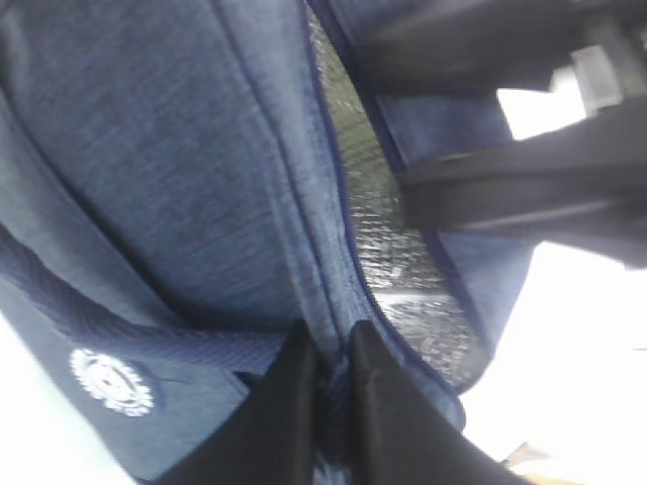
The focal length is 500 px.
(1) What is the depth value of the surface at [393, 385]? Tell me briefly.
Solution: The z-distance from the camera to the surface at [393, 385] is 9 centimeters.
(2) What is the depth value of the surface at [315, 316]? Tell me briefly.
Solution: The z-distance from the camera to the surface at [315, 316] is 10 centimeters.
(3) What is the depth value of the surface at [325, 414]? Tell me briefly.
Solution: The z-distance from the camera to the surface at [325, 414] is 10 centimeters.
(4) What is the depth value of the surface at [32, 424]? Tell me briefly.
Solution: The z-distance from the camera to the surface at [32, 424] is 21 centimeters.
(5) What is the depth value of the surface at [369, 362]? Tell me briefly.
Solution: The z-distance from the camera to the surface at [369, 362] is 9 centimeters.
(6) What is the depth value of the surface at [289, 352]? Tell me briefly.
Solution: The z-distance from the camera to the surface at [289, 352] is 10 centimeters.
